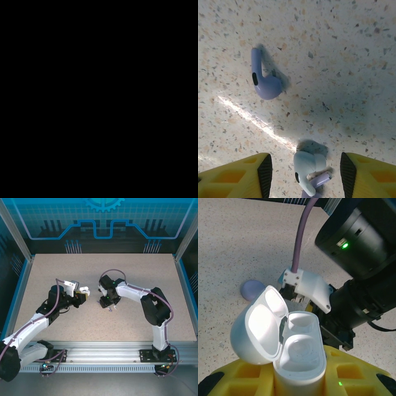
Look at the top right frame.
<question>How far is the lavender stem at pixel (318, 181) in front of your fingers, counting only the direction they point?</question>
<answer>1.3cm along the approach axis.</answer>
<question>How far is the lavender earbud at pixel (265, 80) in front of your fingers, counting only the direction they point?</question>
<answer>2.4cm along the approach axis.</answer>
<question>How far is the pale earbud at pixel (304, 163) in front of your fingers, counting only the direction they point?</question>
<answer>1.2cm along the approach axis.</answer>
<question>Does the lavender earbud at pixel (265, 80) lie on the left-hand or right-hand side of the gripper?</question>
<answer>My answer: left.</answer>
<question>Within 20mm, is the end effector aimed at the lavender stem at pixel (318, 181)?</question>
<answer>no</answer>
